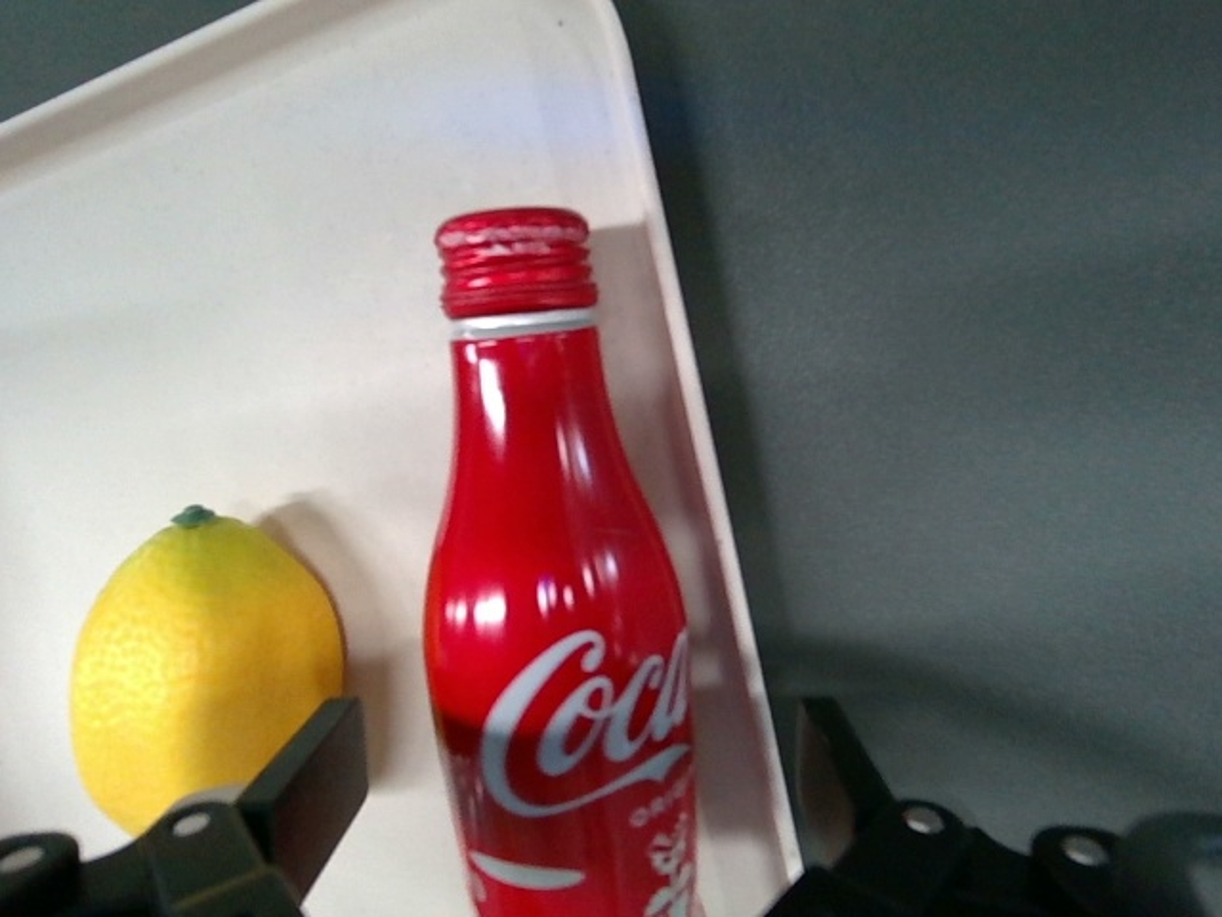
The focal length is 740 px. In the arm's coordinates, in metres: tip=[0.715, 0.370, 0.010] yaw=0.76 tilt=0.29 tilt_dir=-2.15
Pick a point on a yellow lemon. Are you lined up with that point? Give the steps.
Yellow lemon: at (201, 669)
Going straight down, the gripper lands at: (573, 712)
Error right in the image: about -0.077 m
Error up in the image: about 0.009 m
Image right, in the arm's axes = (cos(yaw), sin(yaw)) = (cos(0.76), sin(0.76)) = (0.725, 0.689)
Image up, in the arm's axes = (-sin(yaw), cos(yaw)) = (-0.689, 0.725)
Move = error right * image right + error up * image up = -0.077 * (0.725, 0.689) + 0.009 * (-0.689, 0.725) = (-0.062, -0.047) m
Goal = tip + move = (0.715, 0.370) + (-0.062, -0.047) = (0.653, 0.323) m
Distance to move = sqrt((-0.062)^2 + (-0.047)^2) = 0.078 m
Lined up (within 0.02 m)? 0.078 >= 0.02, so no
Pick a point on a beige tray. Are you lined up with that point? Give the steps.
Beige tray: at (287, 230)
Going straight down, the gripper lands at: (573, 712)
Error right in the image: about -0.081 m
Error up in the image: about 0.105 m
Image right, in the arm's axes = (cos(yaw), sin(yaw)) = (cos(0.76), sin(0.76)) = (0.725, 0.689)
Image up, in the arm's axes = (-sin(yaw), cos(yaw)) = (-0.689, 0.725)
Move = error right * image right + error up * image up = -0.081 * (0.725, 0.689) + 0.105 * (-0.689, 0.725) = (-0.131, 0.020) m
Goal = tip + move = (0.715, 0.370) + (-0.131, 0.020) = (0.584, 0.390) m
Distance to move = sqrt((-0.131)^2 + 0.020^2) = 0.133 m
Lined up (within 0.02 m)? 0.133 >= 0.02, so no
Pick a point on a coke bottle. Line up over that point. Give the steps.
Coke bottle: at (564, 631)
Going straight down, the gripper lands at: (573, 712)
Error right in the image: about 0.008 m
Error up in the image: about 0.028 m
Image right, in the arm's axes = (cos(yaw), sin(yaw)) = (cos(0.76), sin(0.76)) = (0.725, 0.689)
Image up, in the arm's axes = (-sin(yaw), cos(yaw)) = (-0.689, 0.725)
Move = error right * image right + error up * image up = 0.008 * (0.725, 0.689) + 0.028 * (-0.689, 0.725) = (-0.013, 0.026) m
Goal = tip + move = (0.715, 0.370) + (-0.013, 0.026) = (0.702, 0.396) m
Distance to move = sqrt((-0.013)^2 + 0.026^2) = 0.029 m
Already lined up (within 0.02 m)? 0.029 >= 0.02, so no
